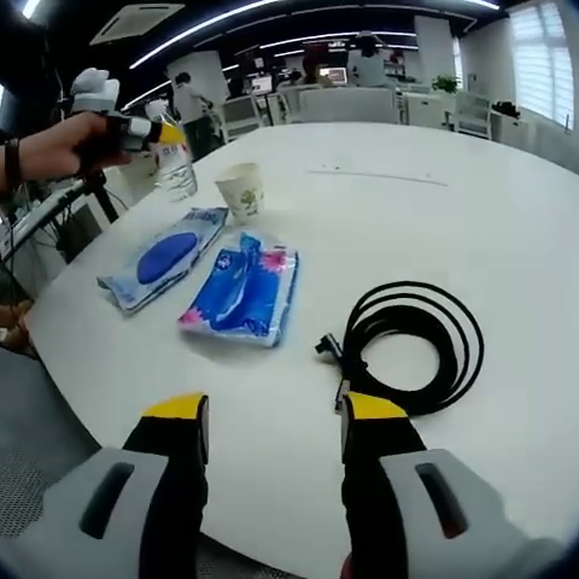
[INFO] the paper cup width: 6 centimetres.
